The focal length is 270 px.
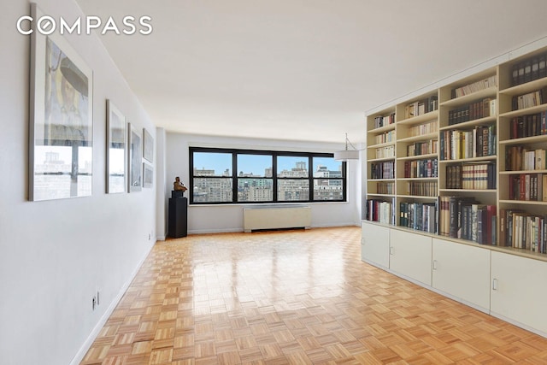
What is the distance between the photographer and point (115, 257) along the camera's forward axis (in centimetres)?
291

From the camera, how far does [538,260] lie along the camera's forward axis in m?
2.31

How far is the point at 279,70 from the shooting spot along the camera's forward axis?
122 inches

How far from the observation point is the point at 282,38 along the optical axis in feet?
7.89

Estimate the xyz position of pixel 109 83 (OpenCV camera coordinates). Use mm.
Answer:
(-1663, -1007, 2756)

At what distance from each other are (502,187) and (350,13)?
89.8 inches

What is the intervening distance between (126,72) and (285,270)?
3.37 meters

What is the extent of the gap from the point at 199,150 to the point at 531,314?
6.95 m

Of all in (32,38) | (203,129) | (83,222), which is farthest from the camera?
(203,129)

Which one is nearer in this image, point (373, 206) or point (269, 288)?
point (269, 288)

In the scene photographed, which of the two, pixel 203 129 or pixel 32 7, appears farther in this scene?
pixel 203 129

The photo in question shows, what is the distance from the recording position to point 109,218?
2.70 meters

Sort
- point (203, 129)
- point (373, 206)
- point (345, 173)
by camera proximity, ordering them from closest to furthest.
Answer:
1. point (373, 206)
2. point (203, 129)
3. point (345, 173)

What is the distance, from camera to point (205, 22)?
218cm

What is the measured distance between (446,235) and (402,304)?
1.01 metres

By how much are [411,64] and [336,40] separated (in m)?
1.04

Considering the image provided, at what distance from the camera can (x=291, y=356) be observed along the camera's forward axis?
6.64 ft

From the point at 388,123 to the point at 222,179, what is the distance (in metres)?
4.73

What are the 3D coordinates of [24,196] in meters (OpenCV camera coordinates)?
(-1.23, 0.07, 1.33)

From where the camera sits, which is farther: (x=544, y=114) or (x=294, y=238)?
(x=294, y=238)

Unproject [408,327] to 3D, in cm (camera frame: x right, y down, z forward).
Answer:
(121, 131, 244)

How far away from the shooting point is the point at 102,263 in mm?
2463

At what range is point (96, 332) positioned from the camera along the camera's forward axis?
2277mm
